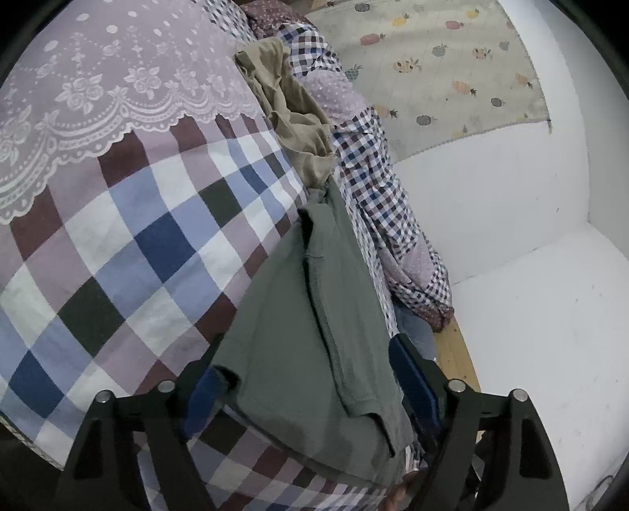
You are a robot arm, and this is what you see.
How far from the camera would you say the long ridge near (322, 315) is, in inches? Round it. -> 7
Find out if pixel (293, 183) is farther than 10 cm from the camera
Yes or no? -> yes
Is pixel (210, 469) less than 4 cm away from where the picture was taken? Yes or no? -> no
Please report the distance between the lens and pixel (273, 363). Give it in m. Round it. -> 0.14
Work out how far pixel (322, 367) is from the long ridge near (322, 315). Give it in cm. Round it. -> 4
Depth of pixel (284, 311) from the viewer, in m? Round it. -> 0.16
